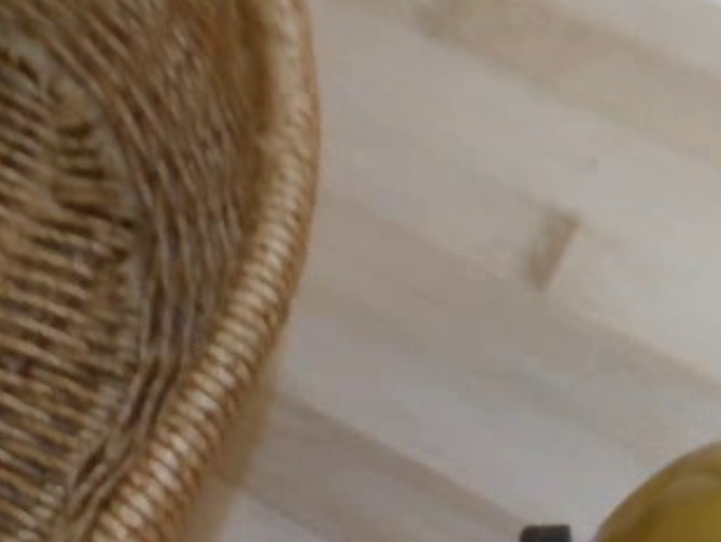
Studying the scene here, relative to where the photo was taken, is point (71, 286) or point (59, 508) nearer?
point (59, 508)

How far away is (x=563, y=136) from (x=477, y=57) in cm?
3.0

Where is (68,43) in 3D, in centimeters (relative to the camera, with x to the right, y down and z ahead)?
(-6.8, -5.3, 34.3)

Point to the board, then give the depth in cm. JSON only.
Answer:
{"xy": [670, 332], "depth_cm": 30.7}

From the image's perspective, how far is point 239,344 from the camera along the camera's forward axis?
232 millimetres

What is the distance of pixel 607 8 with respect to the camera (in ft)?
1.137

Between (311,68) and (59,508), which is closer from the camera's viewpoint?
(311,68)

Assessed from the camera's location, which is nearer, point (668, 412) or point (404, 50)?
point (668, 412)

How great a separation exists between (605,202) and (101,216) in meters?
0.114

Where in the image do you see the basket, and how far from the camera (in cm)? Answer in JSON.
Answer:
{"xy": [89, 449], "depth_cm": 30.0}

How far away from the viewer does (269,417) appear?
30.9cm

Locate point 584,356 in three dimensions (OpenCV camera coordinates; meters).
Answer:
(0.049, 0.019, 0.307)

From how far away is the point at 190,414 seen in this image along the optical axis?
22.7cm

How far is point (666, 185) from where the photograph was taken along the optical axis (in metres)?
0.323

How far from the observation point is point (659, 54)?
1.113 ft

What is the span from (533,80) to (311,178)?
0.360 feet

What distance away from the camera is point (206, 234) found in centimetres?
31.4

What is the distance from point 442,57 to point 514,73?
0.060 feet

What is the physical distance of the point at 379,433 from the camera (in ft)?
0.997
